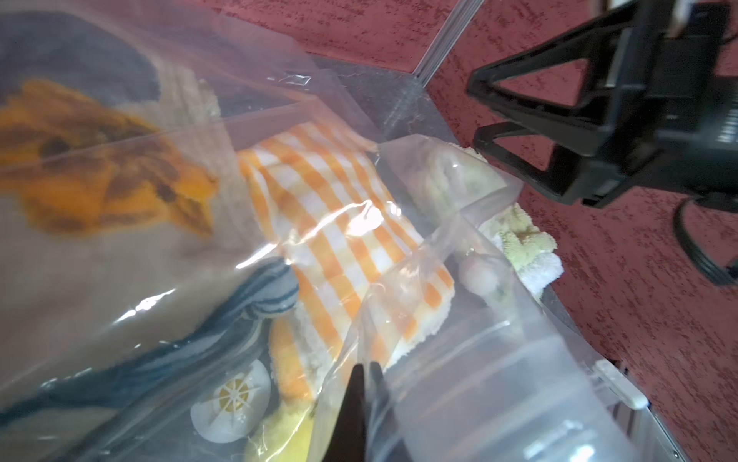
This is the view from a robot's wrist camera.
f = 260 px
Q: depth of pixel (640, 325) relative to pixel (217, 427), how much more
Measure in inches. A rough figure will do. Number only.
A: 11
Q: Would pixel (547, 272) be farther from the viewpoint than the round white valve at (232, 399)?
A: yes
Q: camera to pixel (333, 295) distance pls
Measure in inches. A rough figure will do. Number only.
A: 8
